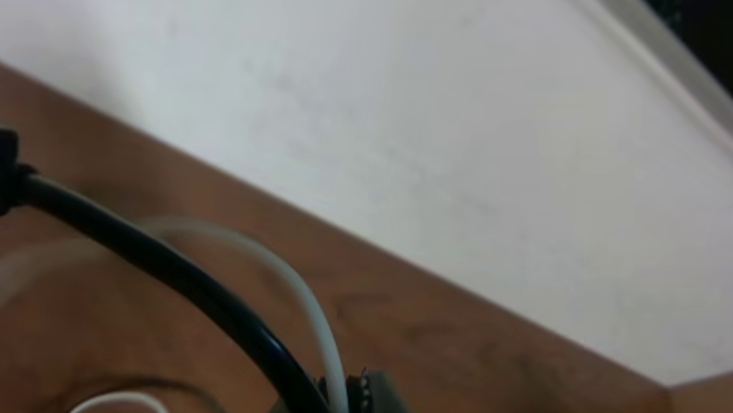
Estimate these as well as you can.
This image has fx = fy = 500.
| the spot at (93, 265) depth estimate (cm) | 41 |
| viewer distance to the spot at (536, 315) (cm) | 79 |
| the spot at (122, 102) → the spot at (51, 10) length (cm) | 10 |
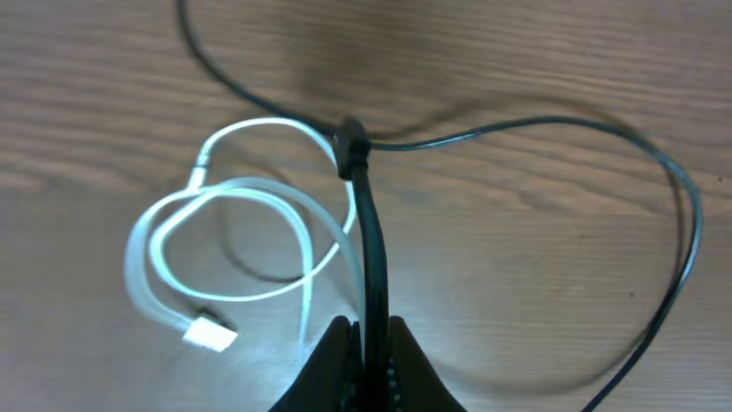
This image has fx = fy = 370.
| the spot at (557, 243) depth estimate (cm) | 25 |
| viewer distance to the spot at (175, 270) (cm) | 23 |
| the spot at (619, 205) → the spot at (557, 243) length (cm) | 5 |
